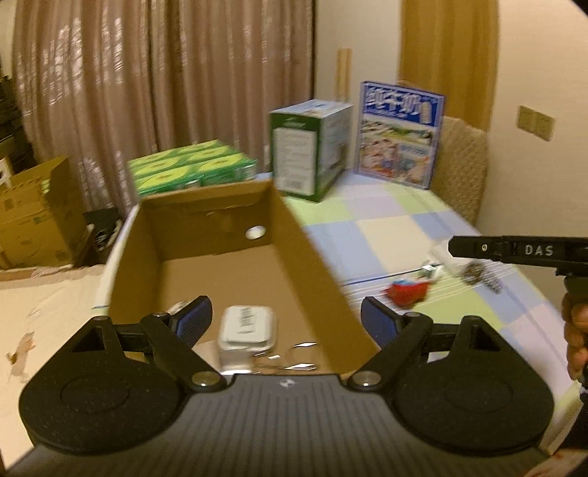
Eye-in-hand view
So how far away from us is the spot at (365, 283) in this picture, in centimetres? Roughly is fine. 43
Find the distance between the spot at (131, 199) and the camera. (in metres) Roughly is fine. 1.51
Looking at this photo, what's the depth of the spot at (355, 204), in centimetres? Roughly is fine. 64
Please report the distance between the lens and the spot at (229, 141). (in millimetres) 1494
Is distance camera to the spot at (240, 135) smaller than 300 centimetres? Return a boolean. true
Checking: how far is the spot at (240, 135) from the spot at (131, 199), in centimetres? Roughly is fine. 79
